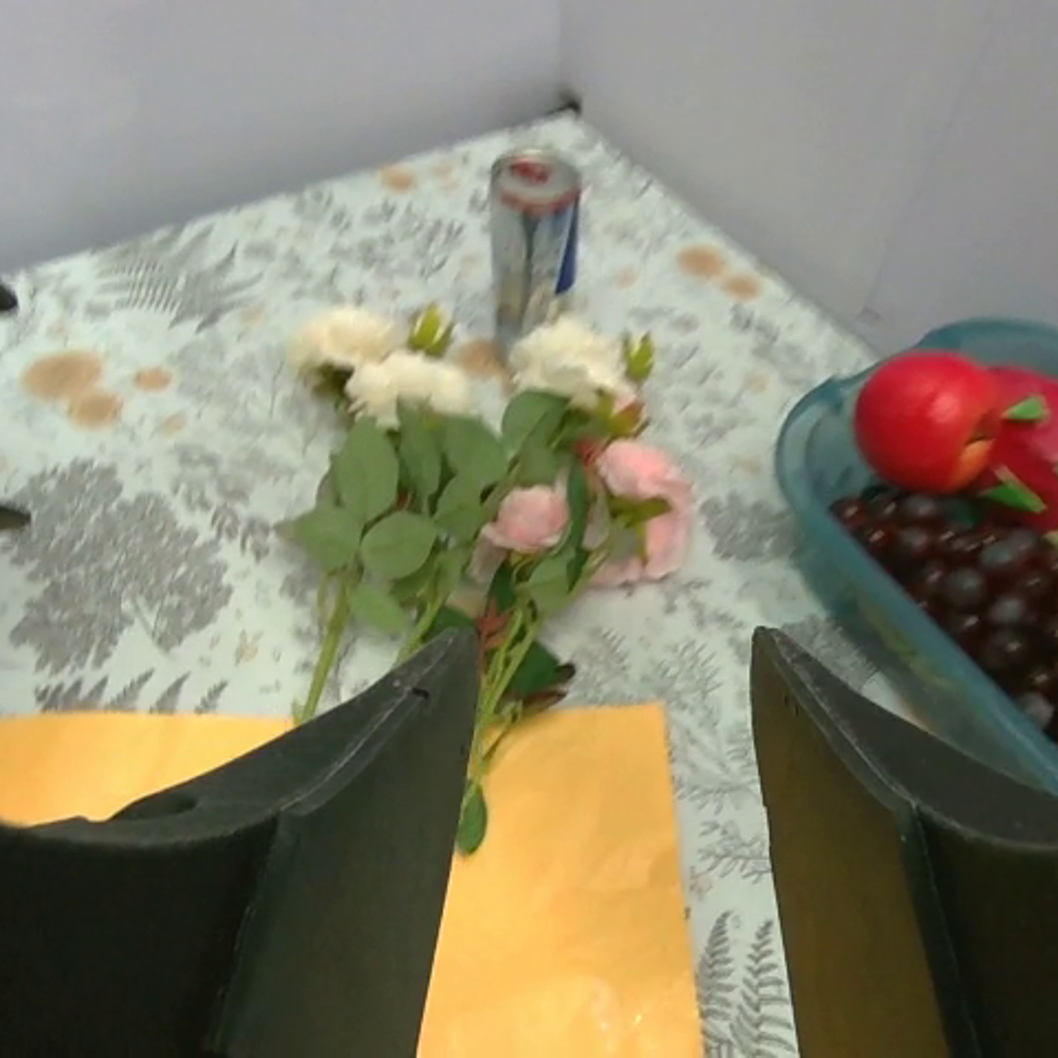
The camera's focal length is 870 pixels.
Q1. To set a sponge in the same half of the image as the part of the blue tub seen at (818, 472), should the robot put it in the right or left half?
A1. right

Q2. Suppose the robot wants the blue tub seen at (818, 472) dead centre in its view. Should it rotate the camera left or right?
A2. right

